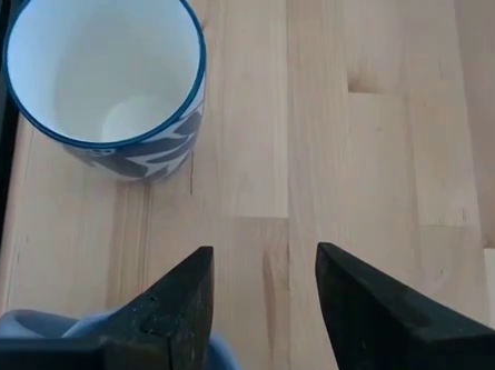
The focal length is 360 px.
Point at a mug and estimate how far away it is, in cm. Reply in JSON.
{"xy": [105, 57], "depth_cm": 20.1}
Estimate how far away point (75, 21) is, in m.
0.169
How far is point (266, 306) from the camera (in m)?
0.239
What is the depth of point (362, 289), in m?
0.074
